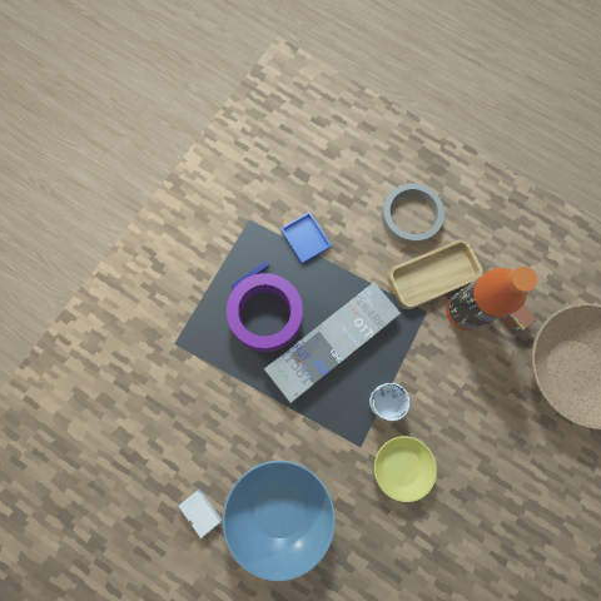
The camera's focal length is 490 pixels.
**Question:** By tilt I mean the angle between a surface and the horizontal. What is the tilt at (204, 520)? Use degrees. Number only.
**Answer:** 0

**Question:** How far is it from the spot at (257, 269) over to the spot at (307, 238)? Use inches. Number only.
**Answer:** 4

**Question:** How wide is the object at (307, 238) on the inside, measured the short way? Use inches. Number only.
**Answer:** 2

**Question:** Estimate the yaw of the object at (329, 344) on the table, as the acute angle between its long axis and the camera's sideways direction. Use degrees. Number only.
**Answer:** 39

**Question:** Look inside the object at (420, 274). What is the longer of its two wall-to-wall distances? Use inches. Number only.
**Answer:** 5

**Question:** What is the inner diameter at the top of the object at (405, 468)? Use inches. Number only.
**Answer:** 3

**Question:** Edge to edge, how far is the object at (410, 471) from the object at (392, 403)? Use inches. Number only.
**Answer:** 1

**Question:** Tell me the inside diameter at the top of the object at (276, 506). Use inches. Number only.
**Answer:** 6

